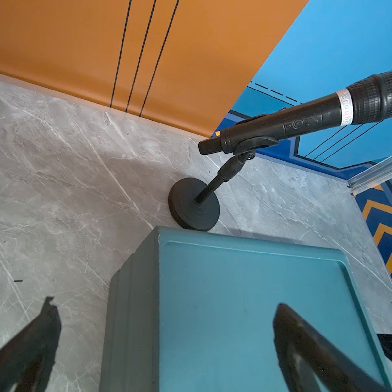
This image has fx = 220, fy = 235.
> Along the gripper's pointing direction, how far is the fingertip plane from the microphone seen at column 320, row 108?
about 19.3 centimeters
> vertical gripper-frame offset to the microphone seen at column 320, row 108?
up by 5.7 centimeters
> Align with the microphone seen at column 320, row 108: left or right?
right
